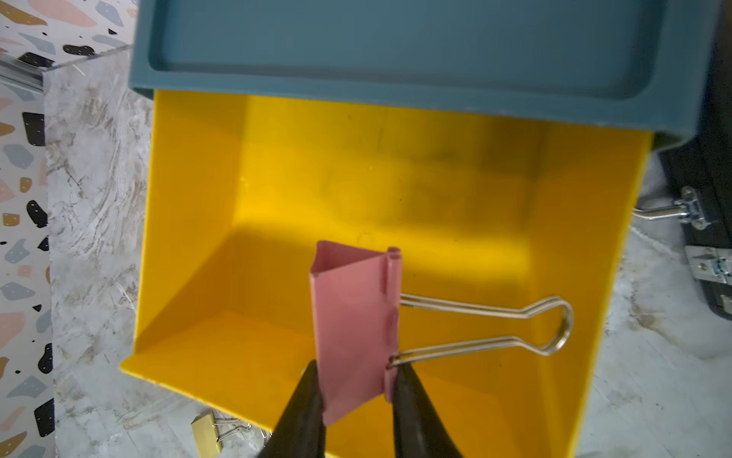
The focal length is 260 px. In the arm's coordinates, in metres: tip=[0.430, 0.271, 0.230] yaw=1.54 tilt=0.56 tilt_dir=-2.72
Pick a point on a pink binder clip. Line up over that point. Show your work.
Pink binder clip: pixel (353, 317)
Going straight down, the gripper lands at: (362, 373)
Gap right in the picture ≈ 0.001 m
Gap up in the picture ≈ 0.024 m
Picture right, in the arm's axes = (cos(yaw), sin(yaw)) = (cos(1.54), sin(1.54)) = (0.031, 1.000)
Picture up, in the arm's axes = (-sin(yaw), cos(yaw)) = (-1.000, 0.031)
Move = gap right · picture right + gap up · picture up = 0.001 · (0.031, 1.000) + 0.024 · (-1.000, 0.031) = (-0.024, 0.002) m
New position = tip + move = (0.430, 0.271) + (-0.024, 0.002) = (0.406, 0.273) m
Distance to move = √((-0.024)² + 0.002²) = 0.024 m
Lined up already (within 0.02 m)? 0.024 ≥ 0.02, so no
